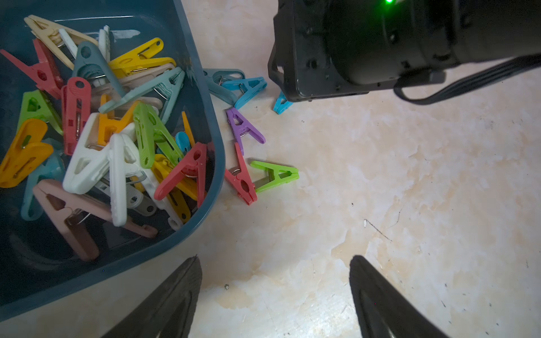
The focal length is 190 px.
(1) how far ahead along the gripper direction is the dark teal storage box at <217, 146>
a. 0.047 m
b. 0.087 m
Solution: a.
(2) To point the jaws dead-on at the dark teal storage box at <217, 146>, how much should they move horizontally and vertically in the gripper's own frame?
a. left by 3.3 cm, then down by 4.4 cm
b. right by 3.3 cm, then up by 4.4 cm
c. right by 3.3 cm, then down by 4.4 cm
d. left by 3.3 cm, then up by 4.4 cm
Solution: d.
